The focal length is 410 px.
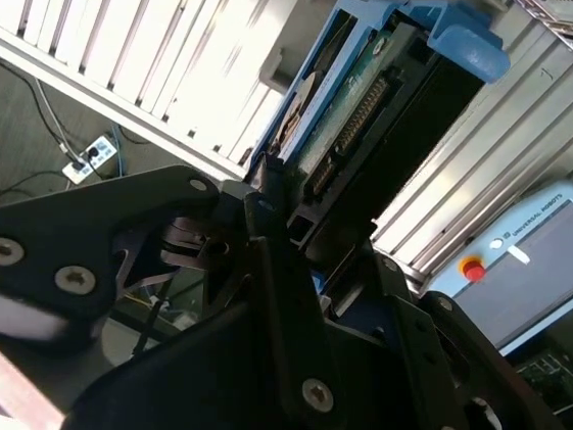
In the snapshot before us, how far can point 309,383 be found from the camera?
0.066m

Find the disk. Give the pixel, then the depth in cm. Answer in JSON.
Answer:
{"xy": [364, 114], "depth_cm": 11.3}

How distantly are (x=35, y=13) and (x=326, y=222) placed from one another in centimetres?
54.8

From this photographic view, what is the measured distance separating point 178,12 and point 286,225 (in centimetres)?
46.6

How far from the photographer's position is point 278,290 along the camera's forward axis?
0.271 ft

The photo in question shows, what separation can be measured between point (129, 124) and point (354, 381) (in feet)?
1.818

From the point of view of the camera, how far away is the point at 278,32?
19.50 inches

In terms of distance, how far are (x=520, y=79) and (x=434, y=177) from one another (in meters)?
0.160

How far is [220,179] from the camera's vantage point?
0.593 meters

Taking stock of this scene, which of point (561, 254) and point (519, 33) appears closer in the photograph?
point (519, 33)

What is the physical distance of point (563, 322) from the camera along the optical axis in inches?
71.28

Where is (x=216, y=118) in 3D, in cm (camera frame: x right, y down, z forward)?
(-9.6, -13.0, 55.3)

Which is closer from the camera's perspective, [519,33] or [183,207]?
[183,207]

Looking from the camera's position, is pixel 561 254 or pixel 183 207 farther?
pixel 561 254

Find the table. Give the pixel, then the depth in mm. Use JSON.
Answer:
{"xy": [160, 52], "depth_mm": 512}

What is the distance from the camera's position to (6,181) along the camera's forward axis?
1549 millimetres

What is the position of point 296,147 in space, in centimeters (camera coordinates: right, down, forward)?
(0.4, -2.7, 16.1)

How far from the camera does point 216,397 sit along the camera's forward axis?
63mm

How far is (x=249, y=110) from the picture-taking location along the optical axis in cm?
54.6
